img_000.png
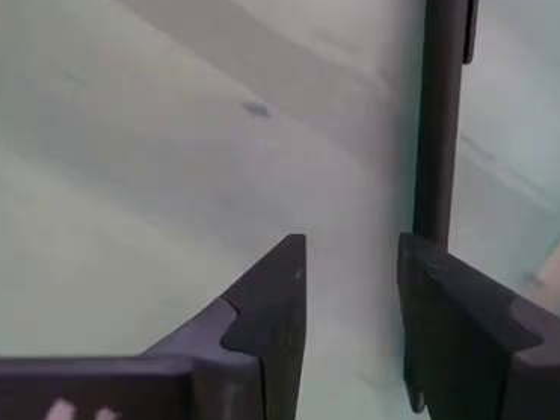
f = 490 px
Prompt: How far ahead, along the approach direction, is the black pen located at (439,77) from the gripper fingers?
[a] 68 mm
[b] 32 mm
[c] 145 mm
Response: [b]

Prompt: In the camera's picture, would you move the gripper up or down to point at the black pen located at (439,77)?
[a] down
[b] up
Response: [b]

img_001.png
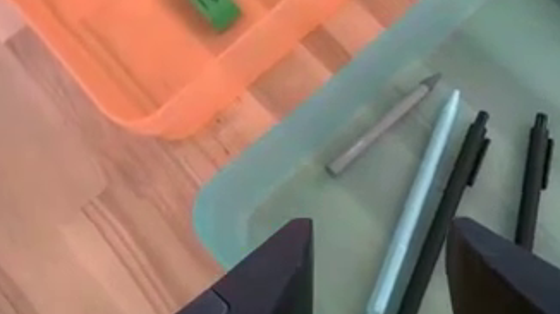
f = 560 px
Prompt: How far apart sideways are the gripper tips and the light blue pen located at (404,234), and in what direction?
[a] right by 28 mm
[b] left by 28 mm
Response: [a]

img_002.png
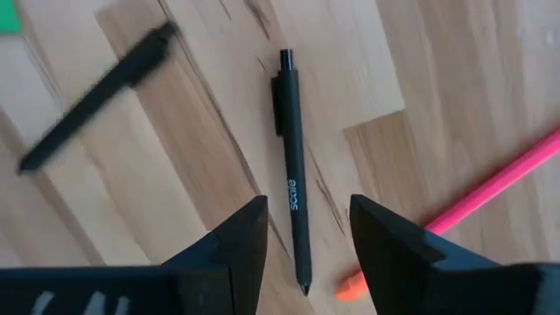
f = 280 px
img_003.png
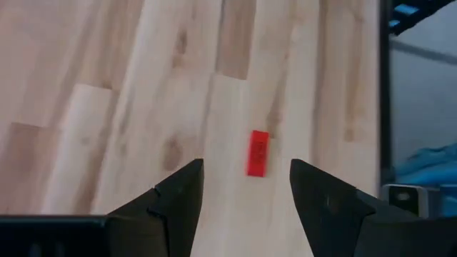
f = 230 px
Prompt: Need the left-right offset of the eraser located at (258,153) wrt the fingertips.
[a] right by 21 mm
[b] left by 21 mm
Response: [a]

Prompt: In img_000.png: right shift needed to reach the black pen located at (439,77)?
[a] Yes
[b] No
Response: [a]

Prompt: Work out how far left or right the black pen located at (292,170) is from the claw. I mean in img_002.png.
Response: left by 7 mm

